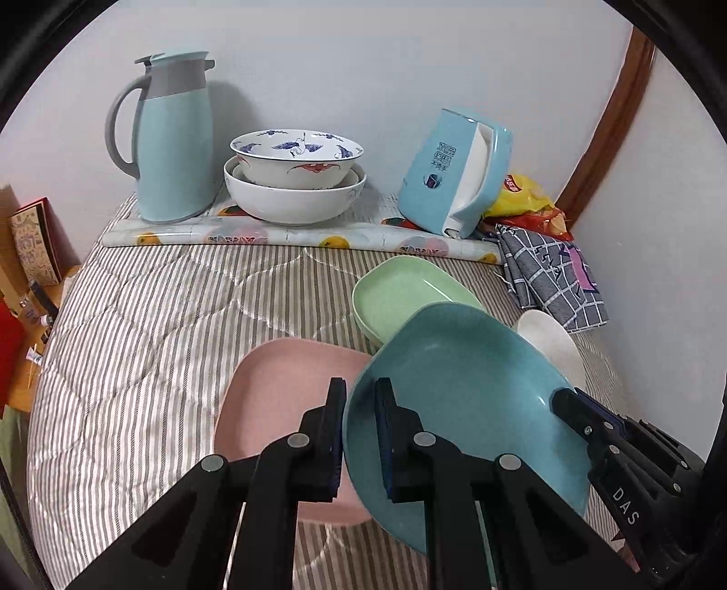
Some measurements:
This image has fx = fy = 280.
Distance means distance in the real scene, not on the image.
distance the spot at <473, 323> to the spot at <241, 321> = 21.2 cm.
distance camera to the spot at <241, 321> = 26.1 cm.
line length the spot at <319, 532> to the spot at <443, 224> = 41.6 cm.
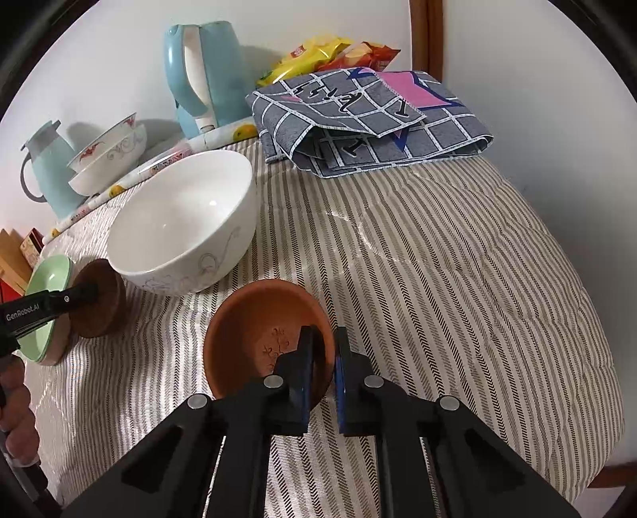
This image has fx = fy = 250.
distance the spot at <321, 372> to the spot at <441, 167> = 23.7 cm.
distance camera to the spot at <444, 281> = 15.3 cm.
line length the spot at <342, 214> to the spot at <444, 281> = 9.6 cm.
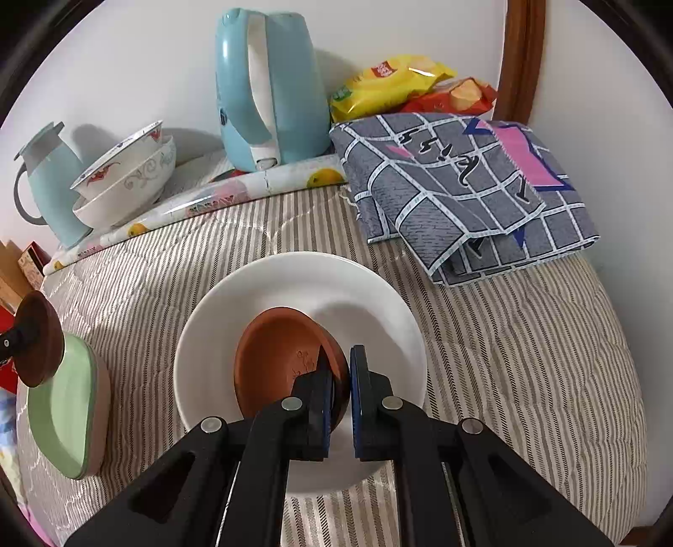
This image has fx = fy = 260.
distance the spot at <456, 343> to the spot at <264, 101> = 28.4 cm.
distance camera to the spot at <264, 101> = 20.8 cm.
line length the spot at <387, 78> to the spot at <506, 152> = 18.4 cm.
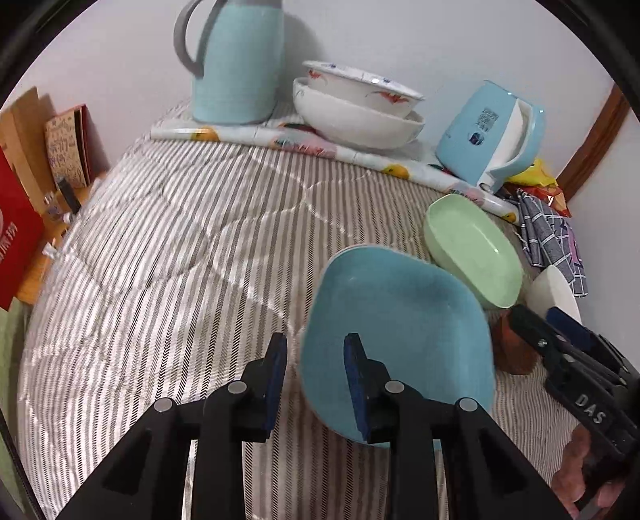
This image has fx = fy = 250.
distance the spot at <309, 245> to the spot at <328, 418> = 13.9 cm.
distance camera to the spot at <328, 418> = 12.7 cm.
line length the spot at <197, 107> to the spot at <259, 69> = 10.1 cm.
